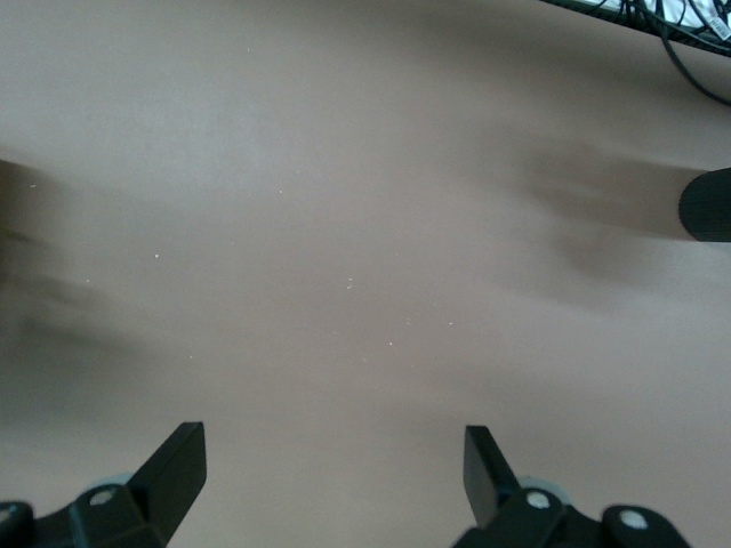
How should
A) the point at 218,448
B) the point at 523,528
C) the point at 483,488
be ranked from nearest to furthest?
the point at 523,528 < the point at 483,488 < the point at 218,448

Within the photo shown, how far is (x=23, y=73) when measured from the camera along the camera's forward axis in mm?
585

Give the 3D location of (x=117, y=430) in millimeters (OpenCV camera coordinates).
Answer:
(-359, 222, 626)

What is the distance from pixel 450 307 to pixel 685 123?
404 millimetres

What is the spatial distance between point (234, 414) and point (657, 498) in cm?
62.3

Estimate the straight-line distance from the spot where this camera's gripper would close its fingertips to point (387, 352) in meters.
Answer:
0.458

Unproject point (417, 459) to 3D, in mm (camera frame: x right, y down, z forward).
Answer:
(70, 264, 631)

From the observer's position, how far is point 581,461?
0.632 meters

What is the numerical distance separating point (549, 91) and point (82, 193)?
648 mm

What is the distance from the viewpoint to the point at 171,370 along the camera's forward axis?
2.031ft

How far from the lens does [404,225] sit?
1.980ft

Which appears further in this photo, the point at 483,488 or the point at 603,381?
the point at 603,381

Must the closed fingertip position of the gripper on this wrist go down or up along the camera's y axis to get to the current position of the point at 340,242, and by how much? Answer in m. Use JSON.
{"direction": "up", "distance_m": 0.105}

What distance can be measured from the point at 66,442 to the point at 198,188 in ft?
1.347

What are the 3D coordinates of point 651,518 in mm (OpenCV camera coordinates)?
(61, 52, 94)

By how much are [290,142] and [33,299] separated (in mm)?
420

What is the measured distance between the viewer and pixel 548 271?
0.609 m

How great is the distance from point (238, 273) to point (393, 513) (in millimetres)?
411

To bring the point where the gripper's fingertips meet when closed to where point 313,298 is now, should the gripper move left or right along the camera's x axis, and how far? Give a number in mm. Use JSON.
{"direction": "left", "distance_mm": 65}

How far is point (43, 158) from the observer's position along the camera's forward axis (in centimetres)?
59.4

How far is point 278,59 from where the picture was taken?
1.919 feet

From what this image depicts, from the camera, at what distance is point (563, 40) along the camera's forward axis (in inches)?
22.99

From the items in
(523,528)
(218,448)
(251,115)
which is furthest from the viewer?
(218,448)

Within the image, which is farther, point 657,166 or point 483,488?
point 657,166

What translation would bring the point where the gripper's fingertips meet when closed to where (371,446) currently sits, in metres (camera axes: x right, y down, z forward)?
(0.016, 0.185, 0.466)

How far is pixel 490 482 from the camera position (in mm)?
116

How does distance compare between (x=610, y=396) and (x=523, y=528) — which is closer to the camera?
(x=523, y=528)
